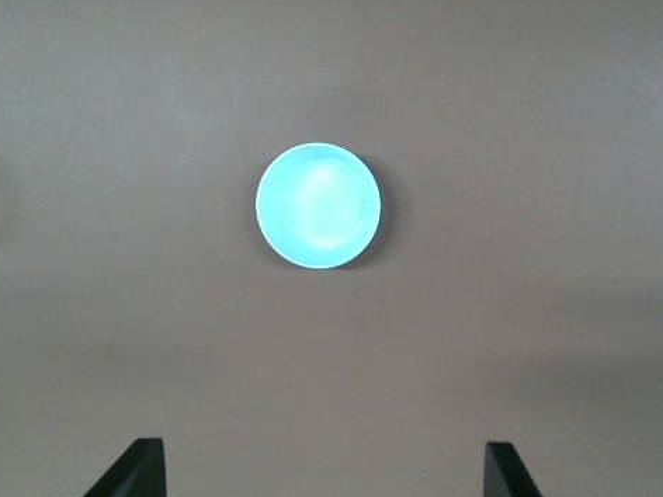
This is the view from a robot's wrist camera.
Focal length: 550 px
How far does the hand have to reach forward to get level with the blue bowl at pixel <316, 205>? approx. 399 mm
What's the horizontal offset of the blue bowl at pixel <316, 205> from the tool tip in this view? left 35 mm
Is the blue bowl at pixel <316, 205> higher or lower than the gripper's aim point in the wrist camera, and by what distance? up 65 mm
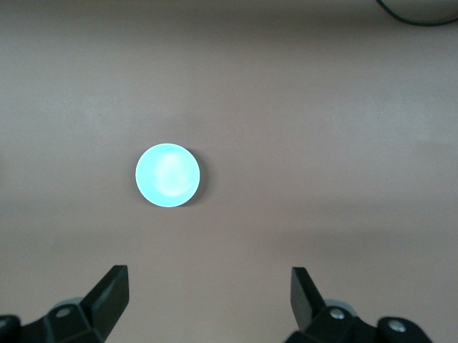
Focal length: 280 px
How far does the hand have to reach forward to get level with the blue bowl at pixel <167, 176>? approx. 390 mm
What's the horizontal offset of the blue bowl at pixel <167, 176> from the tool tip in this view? left 110 mm
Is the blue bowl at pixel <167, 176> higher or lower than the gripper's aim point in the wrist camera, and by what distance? up 8 mm
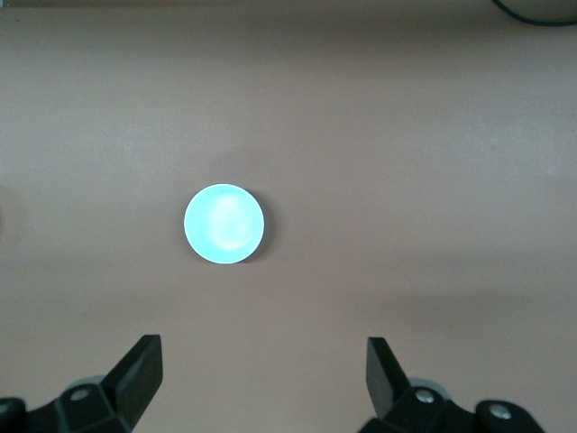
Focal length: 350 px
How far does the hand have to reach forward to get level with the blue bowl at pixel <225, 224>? approx. 394 mm
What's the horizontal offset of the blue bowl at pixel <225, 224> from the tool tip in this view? left 88 mm
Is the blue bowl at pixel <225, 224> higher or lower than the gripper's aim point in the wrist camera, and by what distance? up 4 mm
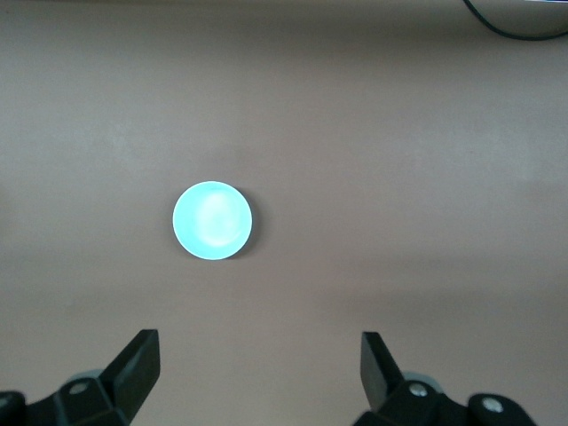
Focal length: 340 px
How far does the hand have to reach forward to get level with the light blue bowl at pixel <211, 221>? approx. 394 mm
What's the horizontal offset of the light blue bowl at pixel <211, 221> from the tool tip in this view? left 105 mm
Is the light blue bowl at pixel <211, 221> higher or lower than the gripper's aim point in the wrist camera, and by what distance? up 3 mm
